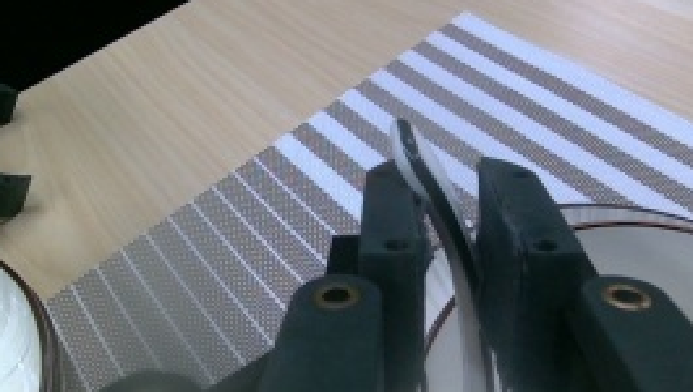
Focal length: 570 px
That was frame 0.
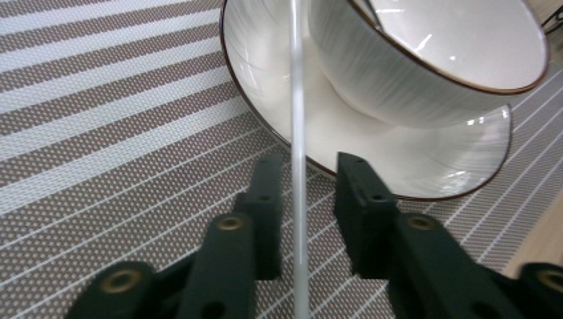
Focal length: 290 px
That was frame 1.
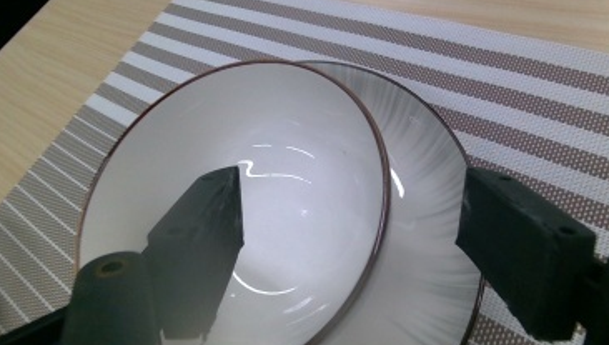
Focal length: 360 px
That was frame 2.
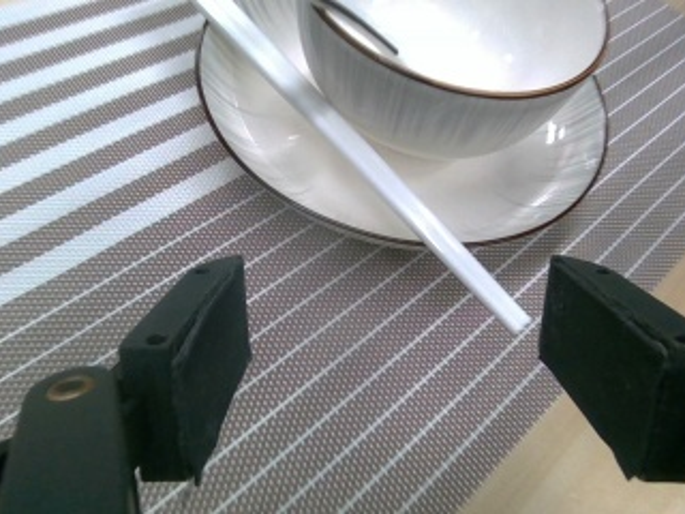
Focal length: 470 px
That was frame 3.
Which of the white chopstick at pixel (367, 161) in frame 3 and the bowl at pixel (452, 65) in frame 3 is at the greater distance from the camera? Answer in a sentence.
Of the white chopstick at pixel (367, 161) in frame 3 and the bowl at pixel (452, 65) in frame 3, the one with the larger depth is the bowl.
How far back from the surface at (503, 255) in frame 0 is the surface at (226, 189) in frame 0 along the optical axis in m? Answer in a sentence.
The depth gap between the surface at (503, 255) in frame 0 and the farther surface at (226, 189) in frame 0 is 0.205 m.
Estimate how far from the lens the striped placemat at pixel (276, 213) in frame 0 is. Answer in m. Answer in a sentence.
The z-distance from the camera to the striped placemat at pixel (276, 213) in frame 0 is 0.275 m.
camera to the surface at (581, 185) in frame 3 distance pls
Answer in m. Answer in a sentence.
The depth of the surface at (581, 185) in frame 3 is 0.188 m.
